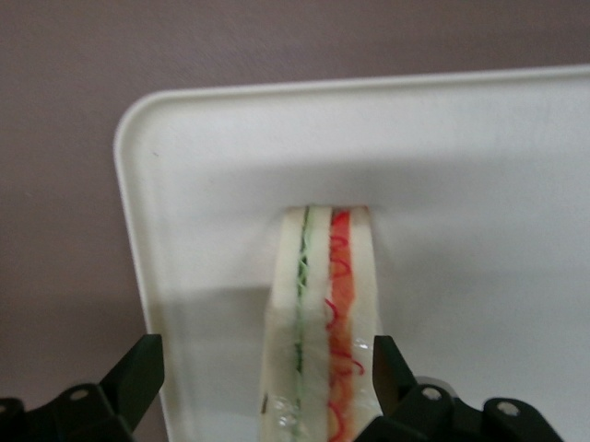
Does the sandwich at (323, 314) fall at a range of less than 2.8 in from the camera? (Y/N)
N

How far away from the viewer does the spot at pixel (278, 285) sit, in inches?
approx. 7.0 in

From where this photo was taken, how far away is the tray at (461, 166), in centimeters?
approx. 19.8 cm

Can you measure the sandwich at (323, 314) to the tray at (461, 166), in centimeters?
approx. 11.3 cm

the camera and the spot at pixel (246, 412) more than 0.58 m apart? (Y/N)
N

